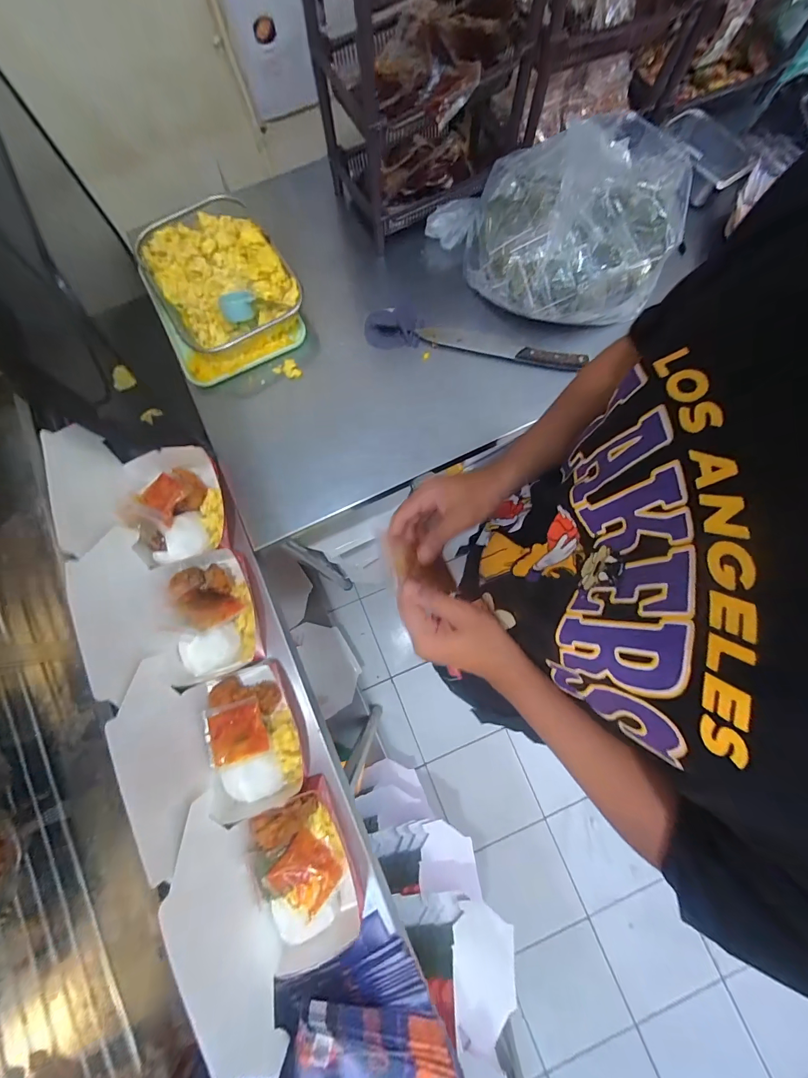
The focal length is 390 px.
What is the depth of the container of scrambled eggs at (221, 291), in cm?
67.9
